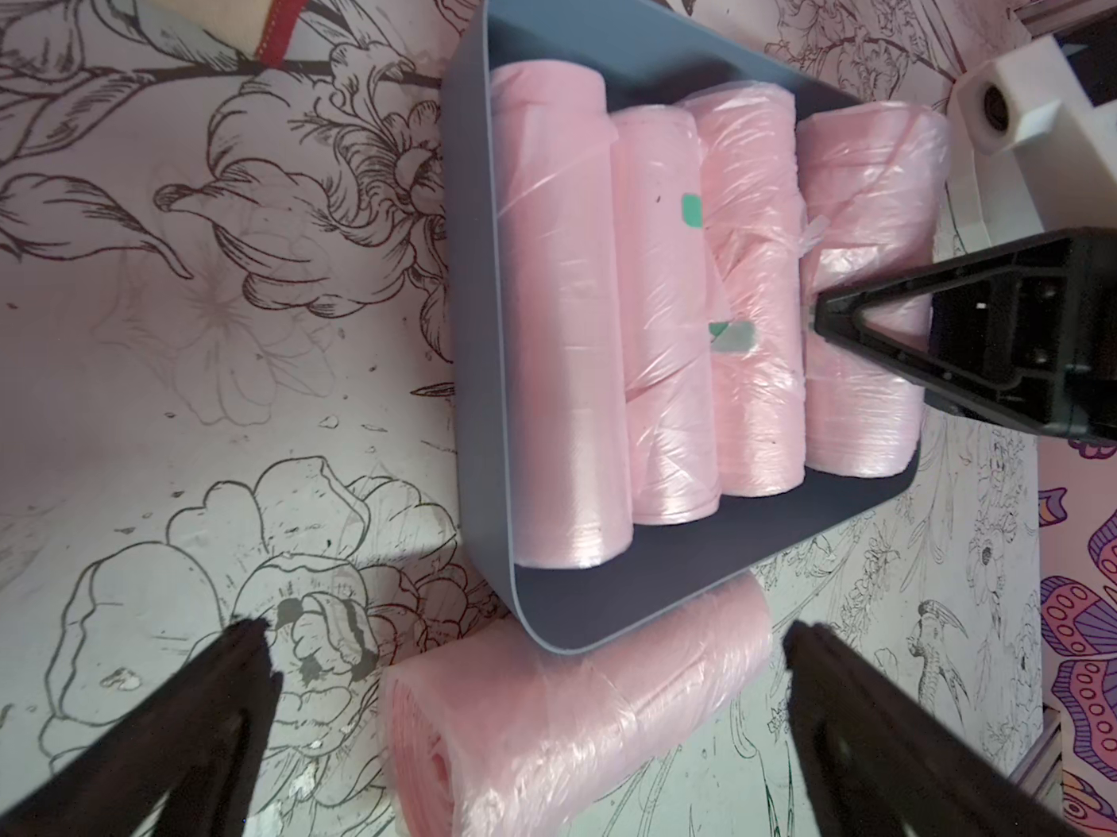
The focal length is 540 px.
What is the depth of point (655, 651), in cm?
16.5
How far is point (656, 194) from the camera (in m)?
0.167
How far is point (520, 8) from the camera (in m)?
0.162
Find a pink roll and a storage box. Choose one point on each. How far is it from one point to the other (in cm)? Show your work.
Pink roll: pixel (519, 729), depth ≈ 13.4 cm
Storage box: pixel (550, 14), depth ≈ 16.8 cm
Gap across the image ≈ 18.8 cm
Depth gap = 16.8 − 13.4 = 3.4 cm
Total distance = √(gap across the image² + depth gap²) = √(18.8² + 3.4²) = 19.1 cm
